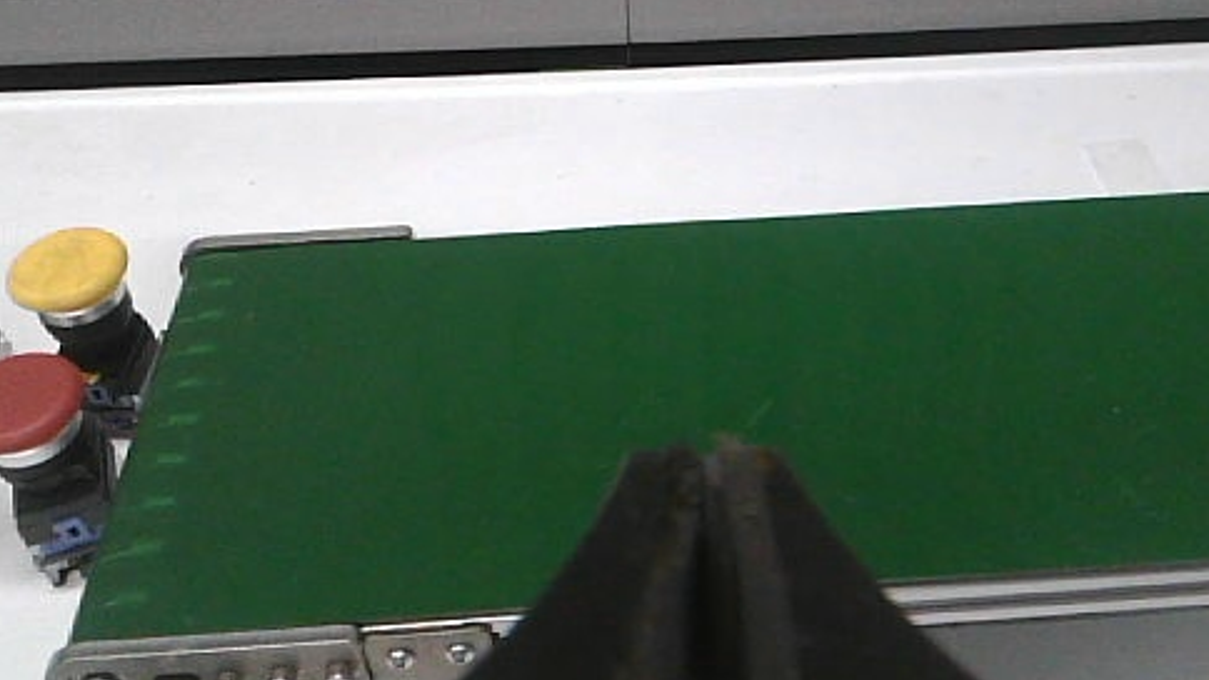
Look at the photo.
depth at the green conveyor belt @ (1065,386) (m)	0.380
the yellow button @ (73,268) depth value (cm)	41.2
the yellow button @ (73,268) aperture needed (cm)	3.6
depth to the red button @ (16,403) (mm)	369
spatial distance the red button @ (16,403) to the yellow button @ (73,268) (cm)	5.9
